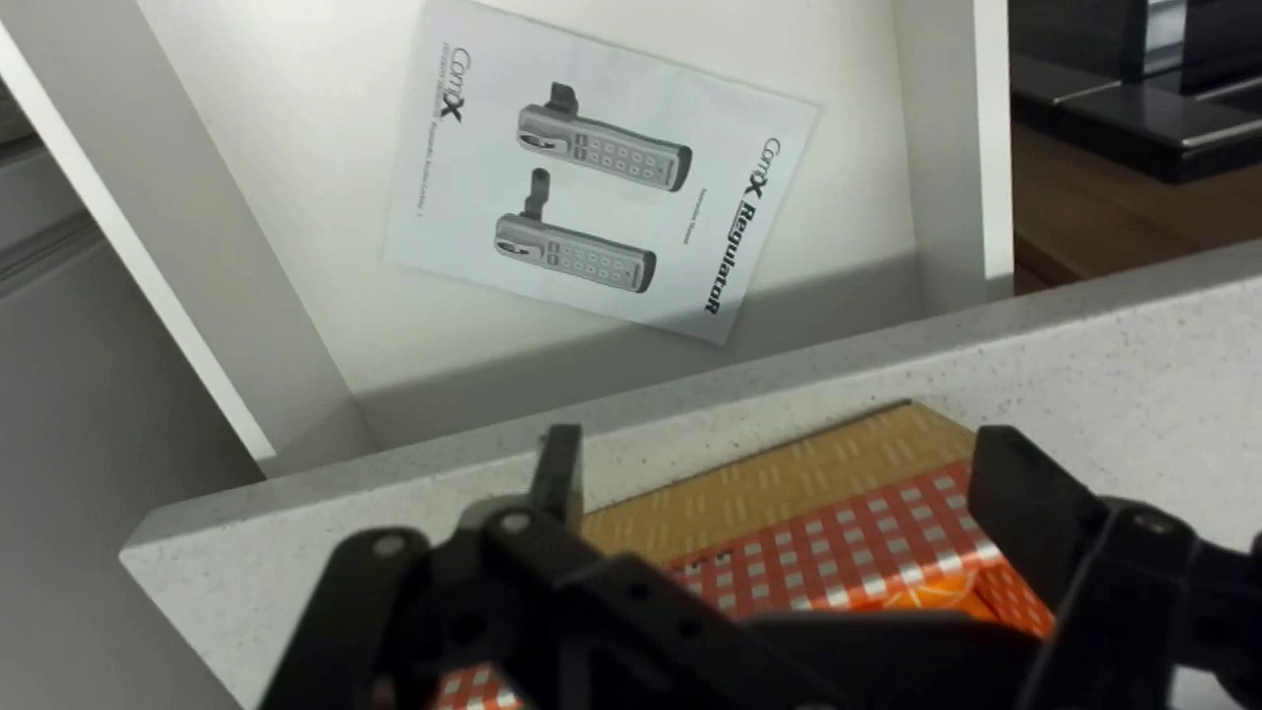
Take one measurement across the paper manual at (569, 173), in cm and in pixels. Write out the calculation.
Actual size ≈ 20.7 cm
Endpoints: (404, 123), (767, 233)
Size in pixels = √((767 - 404)² + (233 - 123)²) = 379 px
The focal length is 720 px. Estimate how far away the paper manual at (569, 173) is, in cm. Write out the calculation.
Depth = focal length × actual size / size in pixels = 720 × 20.7 / 379 = 39.3 cm
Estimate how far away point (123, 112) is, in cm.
32.8
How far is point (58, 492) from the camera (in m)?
0.377
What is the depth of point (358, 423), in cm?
46.9
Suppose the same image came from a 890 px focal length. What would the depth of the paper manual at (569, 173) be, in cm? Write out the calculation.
Depth = focal length × actual size / size in pixels = 890 × 20.7 / 379 = 48.6 cm
